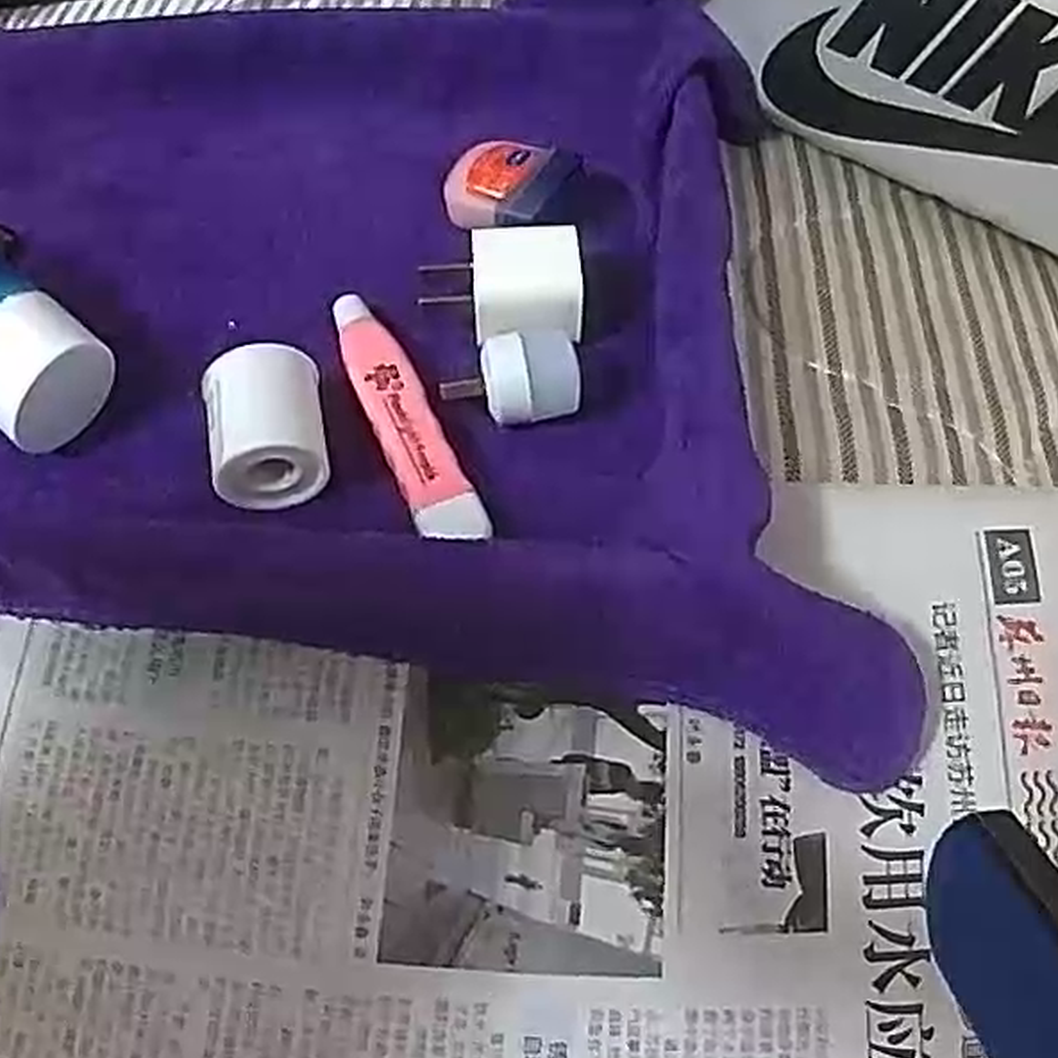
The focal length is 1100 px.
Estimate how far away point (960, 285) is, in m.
0.314
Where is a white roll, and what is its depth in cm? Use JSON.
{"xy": [268, 422], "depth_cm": 25.7}
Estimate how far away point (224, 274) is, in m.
0.322
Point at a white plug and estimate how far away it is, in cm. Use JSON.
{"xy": [524, 277], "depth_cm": 28.0}
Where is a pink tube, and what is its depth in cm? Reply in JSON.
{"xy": [408, 419], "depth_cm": 27.3}
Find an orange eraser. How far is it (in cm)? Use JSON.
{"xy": [504, 181], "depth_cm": 30.9}
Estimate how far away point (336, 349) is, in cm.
30.3
